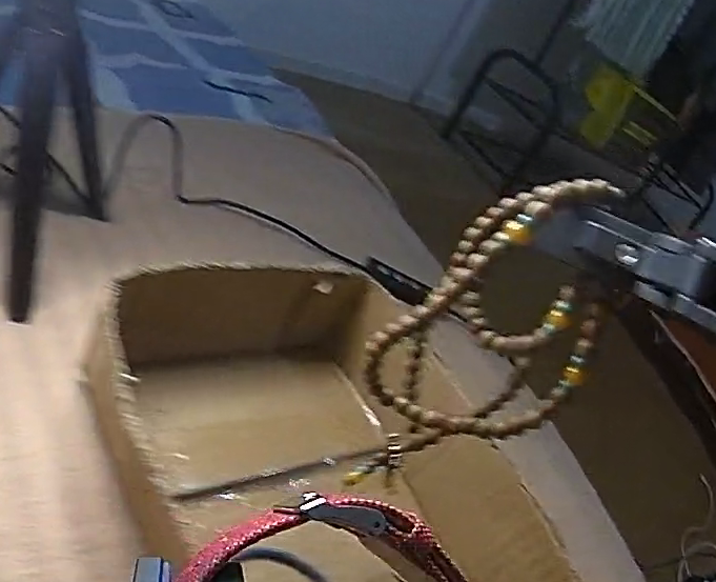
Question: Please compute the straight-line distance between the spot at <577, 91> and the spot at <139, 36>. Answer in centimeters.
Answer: 183.4 cm

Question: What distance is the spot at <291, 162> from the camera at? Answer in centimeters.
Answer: 60.8 cm

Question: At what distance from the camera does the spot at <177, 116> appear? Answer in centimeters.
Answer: 58.6 cm

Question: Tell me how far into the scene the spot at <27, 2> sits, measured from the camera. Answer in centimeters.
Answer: 27.0 cm

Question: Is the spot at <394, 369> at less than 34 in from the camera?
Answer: yes

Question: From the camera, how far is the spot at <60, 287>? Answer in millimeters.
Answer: 347 mm

